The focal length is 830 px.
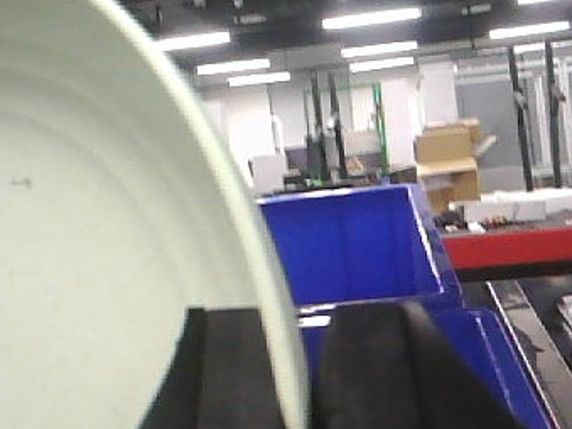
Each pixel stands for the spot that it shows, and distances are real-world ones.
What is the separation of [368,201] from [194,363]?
1.00 m

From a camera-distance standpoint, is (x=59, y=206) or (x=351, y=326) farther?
(x=59, y=206)

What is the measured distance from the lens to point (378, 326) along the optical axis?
0.356 ft

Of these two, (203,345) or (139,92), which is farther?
(139,92)

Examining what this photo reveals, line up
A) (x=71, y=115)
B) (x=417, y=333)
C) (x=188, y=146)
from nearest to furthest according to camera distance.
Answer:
(x=417, y=333) → (x=188, y=146) → (x=71, y=115)

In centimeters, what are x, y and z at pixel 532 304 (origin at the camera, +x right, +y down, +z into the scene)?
(32.0, 11.6, 109.4)

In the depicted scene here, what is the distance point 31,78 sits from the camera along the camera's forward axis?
174mm

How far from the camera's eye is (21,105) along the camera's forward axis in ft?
0.59

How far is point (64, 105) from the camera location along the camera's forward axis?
17.4 centimetres

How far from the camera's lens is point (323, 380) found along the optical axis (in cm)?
10.1

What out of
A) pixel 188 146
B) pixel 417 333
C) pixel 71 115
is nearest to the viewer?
pixel 417 333

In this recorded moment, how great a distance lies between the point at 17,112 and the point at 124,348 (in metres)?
0.06

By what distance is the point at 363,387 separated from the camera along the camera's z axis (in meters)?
0.10

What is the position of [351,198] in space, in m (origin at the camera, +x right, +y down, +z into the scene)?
(0.087, -0.021, 1.095)

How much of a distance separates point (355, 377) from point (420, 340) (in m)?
0.01

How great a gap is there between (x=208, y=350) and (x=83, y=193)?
8.2 centimetres

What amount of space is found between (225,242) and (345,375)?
6.0 cm

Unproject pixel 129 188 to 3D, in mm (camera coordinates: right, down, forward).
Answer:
(-32, -5, 172)

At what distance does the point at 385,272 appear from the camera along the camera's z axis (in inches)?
43.13

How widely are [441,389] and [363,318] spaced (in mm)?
17

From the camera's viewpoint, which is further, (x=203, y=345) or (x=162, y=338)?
(x=162, y=338)

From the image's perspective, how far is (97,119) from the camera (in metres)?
0.17

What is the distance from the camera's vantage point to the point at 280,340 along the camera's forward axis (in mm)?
105
